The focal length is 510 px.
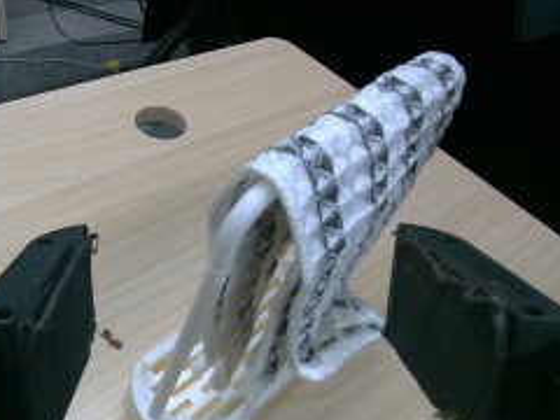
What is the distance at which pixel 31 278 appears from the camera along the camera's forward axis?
7.1cm

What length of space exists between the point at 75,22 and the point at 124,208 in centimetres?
159.0

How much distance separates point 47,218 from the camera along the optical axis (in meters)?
0.350

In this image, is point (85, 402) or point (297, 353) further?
point (85, 402)

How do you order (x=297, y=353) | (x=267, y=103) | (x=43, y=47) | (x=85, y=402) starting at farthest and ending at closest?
1. (x=43, y=47)
2. (x=267, y=103)
3. (x=85, y=402)
4. (x=297, y=353)

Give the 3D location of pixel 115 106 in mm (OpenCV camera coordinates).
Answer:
(-155, -98, 463)

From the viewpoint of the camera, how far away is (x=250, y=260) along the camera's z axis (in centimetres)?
18.8

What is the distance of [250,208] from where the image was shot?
148mm

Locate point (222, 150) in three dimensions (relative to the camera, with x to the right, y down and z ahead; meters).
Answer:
(-0.053, -0.054, 0.463)

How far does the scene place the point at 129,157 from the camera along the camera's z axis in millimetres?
420

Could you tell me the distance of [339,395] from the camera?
1.078 feet

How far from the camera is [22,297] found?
6.7 centimetres

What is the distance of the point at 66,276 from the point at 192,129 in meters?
0.405

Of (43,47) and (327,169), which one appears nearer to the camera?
(327,169)

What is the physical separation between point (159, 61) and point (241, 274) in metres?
1.345

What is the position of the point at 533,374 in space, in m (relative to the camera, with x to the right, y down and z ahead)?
(0.033, 0.022, 0.073)

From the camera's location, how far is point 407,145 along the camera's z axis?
0.207 metres

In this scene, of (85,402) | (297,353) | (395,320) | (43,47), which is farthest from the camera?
(43,47)

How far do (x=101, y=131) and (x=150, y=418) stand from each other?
0.267 metres

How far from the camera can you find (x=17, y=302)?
6.5 centimetres

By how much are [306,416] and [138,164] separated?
23.8 centimetres

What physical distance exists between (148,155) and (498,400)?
390 mm

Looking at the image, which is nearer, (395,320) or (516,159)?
(395,320)
